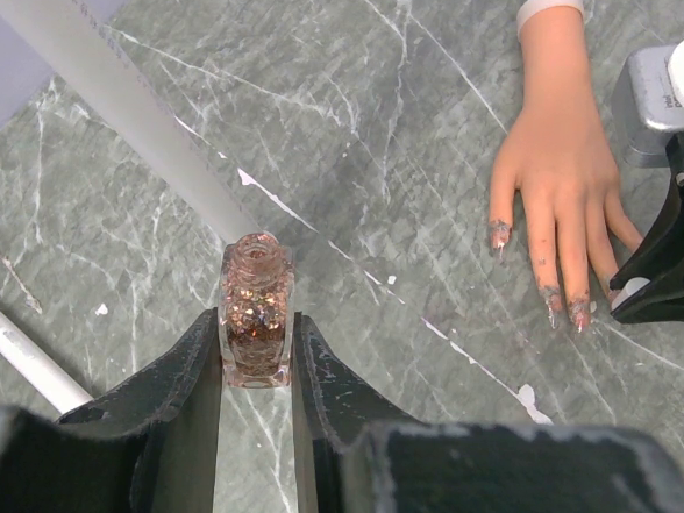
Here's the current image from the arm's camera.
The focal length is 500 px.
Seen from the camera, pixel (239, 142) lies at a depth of 0.470 metres.
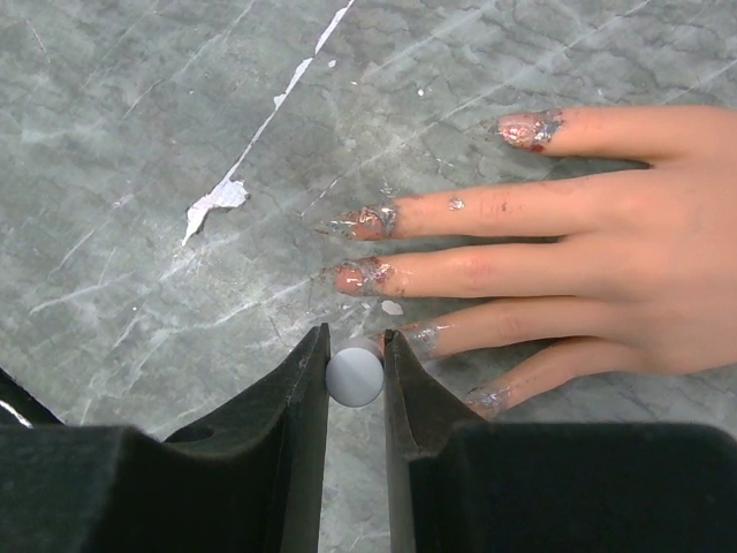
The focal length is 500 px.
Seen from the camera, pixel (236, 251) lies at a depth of 0.204 metres.
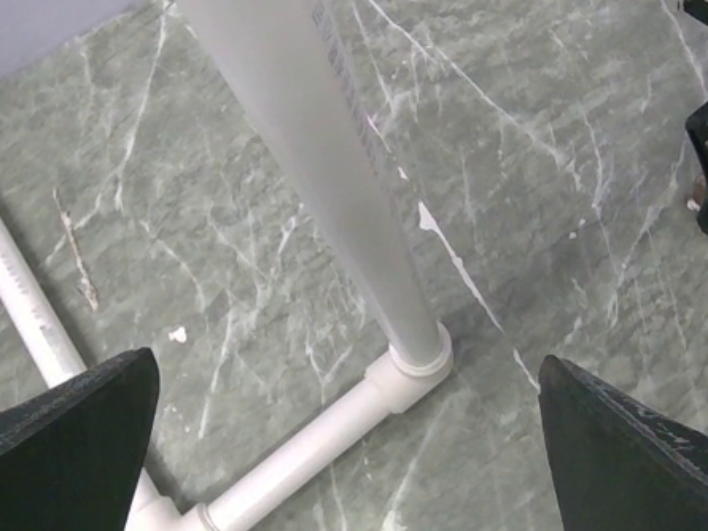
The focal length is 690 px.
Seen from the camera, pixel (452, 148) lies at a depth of 0.458 metres.
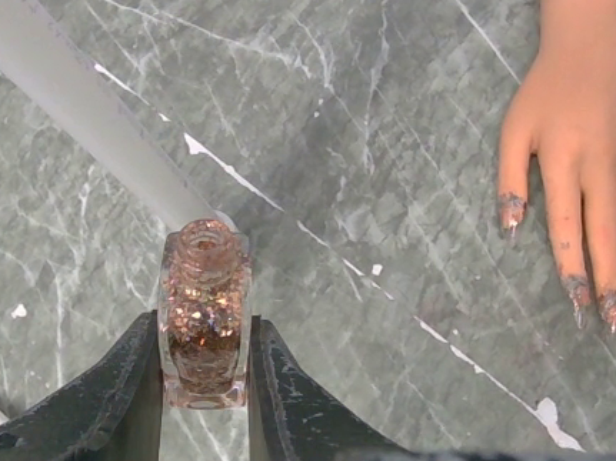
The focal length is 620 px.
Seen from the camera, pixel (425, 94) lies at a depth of 0.436 metres.
